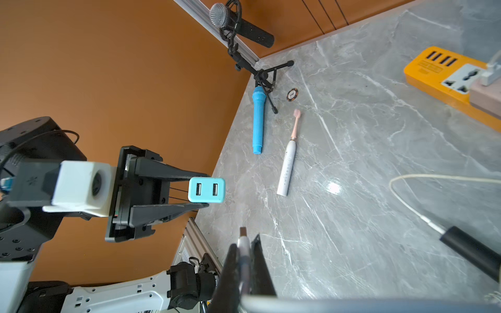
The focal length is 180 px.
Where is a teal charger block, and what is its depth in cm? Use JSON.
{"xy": [206, 188], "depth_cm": 19.3}
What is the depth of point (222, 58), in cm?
74.7
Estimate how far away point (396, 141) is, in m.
0.306
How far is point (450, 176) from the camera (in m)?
0.246
